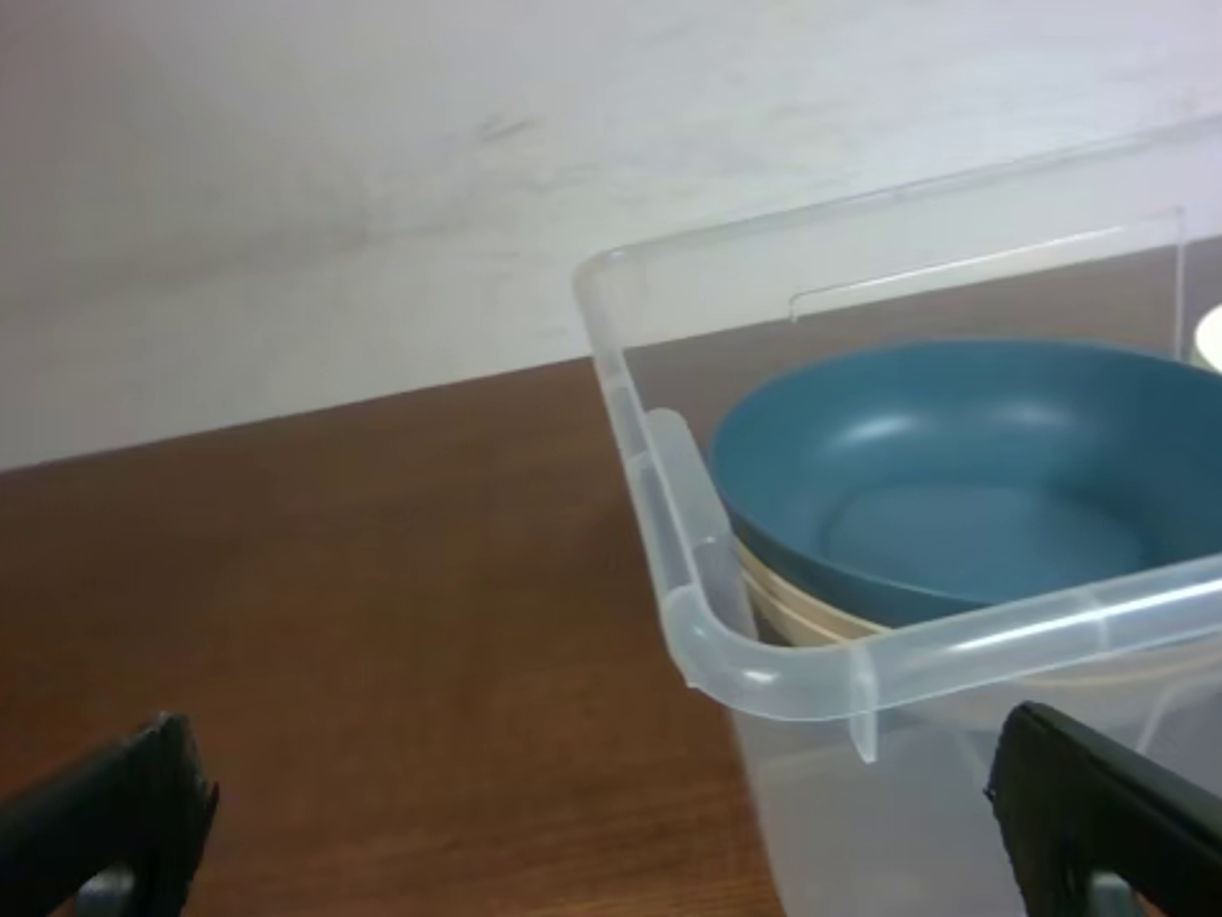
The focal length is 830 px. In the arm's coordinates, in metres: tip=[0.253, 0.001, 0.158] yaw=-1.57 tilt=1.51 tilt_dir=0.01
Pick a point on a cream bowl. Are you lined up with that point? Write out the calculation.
Cream bowl: at (813, 604)
Going straight down, the gripper lands: below the picture
Error right in the picture ~ 0.047 m
Error up in the picture ~ 0.136 m
Picture right, in the arm's axes = (cos(yaw), sin(yaw)) = (cos(-1.57), sin(-1.57)) = (0.001, -1.000)
Picture up, in the arm's axes = (-sin(yaw), cos(yaw)) = (1.000, 0.001)
Move = error right * picture right + error up * picture up = 0.047 * (0.001, -1.000) + 0.136 * (1.000, 0.001) = (0.136, -0.047) m
Goal = tip + move = (0.253, 0.001) + (0.136, -0.047) = (0.389, -0.046) m
Distance to move = sqrt(0.136**2 + (-0.047)**2) = 0.144 m
Lined up (within 0.02 m)? 0.144 >= 0.02, so no
